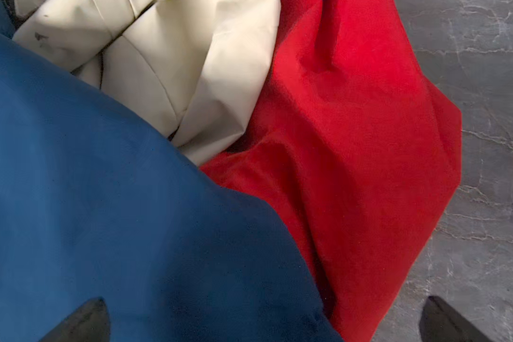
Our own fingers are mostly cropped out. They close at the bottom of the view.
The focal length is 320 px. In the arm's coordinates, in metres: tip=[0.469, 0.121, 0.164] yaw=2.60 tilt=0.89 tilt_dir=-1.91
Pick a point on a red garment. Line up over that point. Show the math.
Red garment: pixel (346, 152)
Spot straight below the gripper: (316, 303)
Error right in the image ≈ 0.029 m
Error up in the image ≈ 0.071 m
Image right, in the arm's axes = (cos(yaw), sin(yaw)) = (cos(2.60), sin(2.60)) = (-0.857, 0.516)
Image up, in the arm's axes = (-sin(yaw), cos(yaw)) = (-0.516, -0.857)
Move = error right × image right + error up × image up = 0.029 × (-0.857, 0.516) + 0.071 × (-0.516, -0.857) = (-0.061, -0.046) m
New position = tip + move = (0.469, 0.121) + (-0.061, -0.046) = (0.408, 0.075) m
Length of the move = √((-0.061)² + (-0.046)²) = 0.076 m
Lined up before moving (within 0.02 m)? 0.076 ≥ 0.02, so no
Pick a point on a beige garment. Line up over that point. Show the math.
Beige garment: pixel (154, 7)
Spot straight below the gripper: (316, 303)
Error right in the image ≈ -0.090 m
Error up in the image ≈ 0.173 m
Image right, in the arm's axes = (cos(yaw), sin(yaw)) = (cos(2.60), sin(2.60)) = (-0.857, 0.516)
Image up, in the arm's axes = (-sin(yaw), cos(yaw)) = (-0.516, -0.857)
Move = error right × image right + error up × image up = -0.090 × (-0.857, 0.516) + 0.173 × (-0.516, -0.857) = (-0.012, -0.195) m
New position = tip + move = (0.469, 0.121) + (-0.012, -0.195) = (0.457, -0.074) m
Length of the move = √((-0.012)² + (-0.195)²) = 0.195 m
Lined up before moving (within 0.02 m)? 0.195 ≥ 0.02, so no
